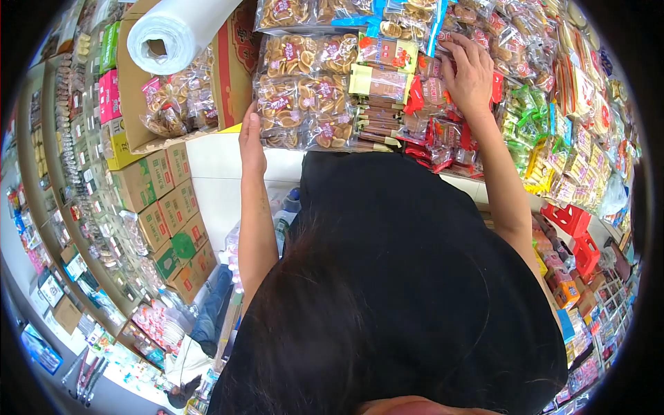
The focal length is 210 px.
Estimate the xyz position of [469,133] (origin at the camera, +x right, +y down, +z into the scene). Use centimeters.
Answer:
(27.3, -14.8, 30.8)

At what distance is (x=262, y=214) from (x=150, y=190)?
1.385 metres

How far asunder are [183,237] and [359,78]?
184.4cm

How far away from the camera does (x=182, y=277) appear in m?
1.532

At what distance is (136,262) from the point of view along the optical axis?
4.119 feet

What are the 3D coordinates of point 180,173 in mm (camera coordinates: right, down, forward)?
(-1145, -314, 1399)

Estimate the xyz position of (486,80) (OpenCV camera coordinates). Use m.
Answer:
(0.256, -0.207, 0.209)

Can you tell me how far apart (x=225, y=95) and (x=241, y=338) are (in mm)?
410

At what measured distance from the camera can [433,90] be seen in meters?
0.280

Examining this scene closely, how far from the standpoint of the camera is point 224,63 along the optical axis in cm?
28.8

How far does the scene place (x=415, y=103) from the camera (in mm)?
311

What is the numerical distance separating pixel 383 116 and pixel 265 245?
1.095ft

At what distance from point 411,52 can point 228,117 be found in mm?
345

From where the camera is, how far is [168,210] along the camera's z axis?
4.290 ft

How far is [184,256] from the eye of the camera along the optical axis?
1554 millimetres

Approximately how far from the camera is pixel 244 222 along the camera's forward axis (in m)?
0.377

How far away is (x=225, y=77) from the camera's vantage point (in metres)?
0.303

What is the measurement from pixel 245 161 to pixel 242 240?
14.7cm
